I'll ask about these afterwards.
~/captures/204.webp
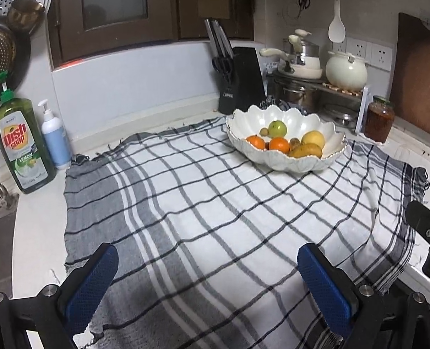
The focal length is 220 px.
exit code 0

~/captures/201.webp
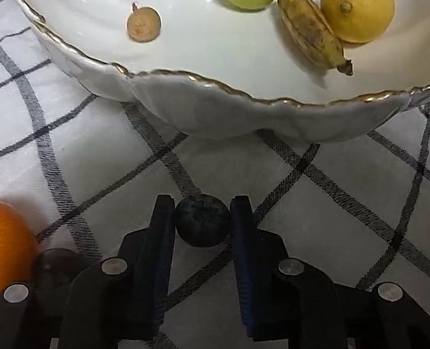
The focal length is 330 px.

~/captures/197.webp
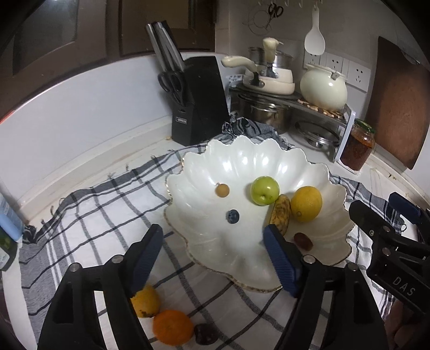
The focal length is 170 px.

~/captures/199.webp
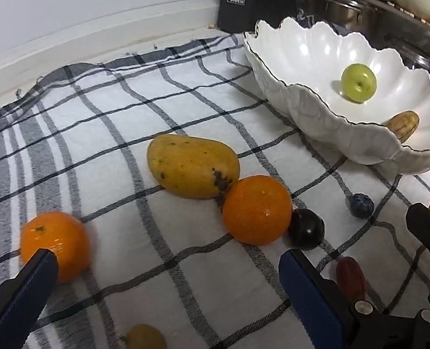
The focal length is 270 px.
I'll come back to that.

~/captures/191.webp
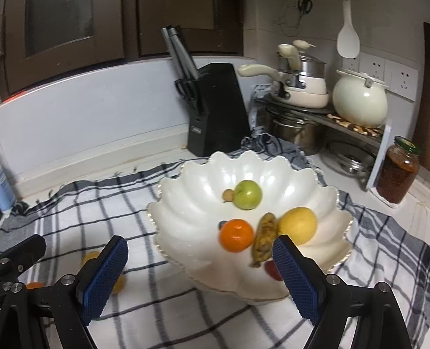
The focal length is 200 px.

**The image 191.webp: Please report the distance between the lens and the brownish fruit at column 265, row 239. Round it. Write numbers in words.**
Twenty-five centimetres.

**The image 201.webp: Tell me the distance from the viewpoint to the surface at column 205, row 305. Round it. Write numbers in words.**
Twelve centimetres.

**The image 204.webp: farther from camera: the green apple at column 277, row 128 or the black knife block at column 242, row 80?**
The black knife block.

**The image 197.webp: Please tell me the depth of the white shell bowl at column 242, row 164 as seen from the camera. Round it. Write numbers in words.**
Thirty-two centimetres.

